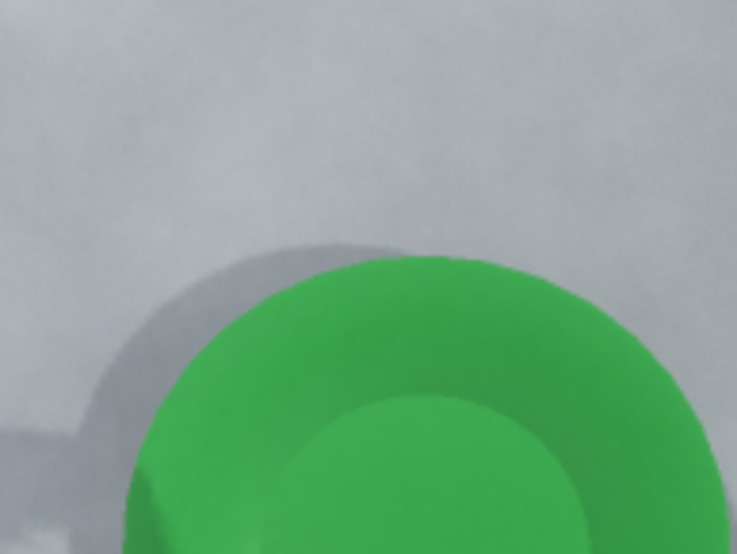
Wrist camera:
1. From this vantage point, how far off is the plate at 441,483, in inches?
8.0 in.
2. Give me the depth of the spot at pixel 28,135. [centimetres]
22.4 cm.
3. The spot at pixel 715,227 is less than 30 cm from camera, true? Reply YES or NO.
YES.
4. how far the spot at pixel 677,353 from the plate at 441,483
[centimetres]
6.4 cm.
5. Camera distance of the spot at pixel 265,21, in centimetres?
21.7 cm.
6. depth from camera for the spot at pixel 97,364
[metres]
0.219 m.
